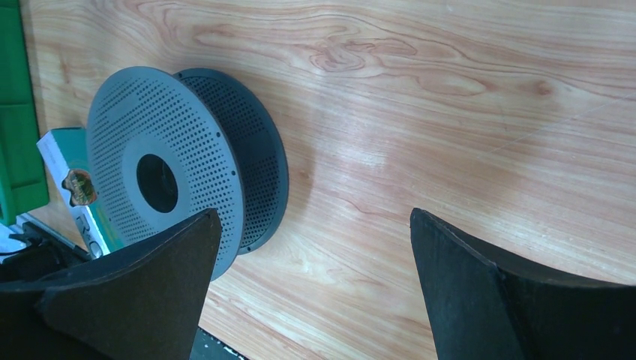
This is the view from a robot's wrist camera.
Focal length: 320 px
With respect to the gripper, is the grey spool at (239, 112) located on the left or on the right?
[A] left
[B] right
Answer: [A]
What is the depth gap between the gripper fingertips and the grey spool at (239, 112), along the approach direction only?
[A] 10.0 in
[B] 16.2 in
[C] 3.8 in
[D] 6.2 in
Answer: [D]
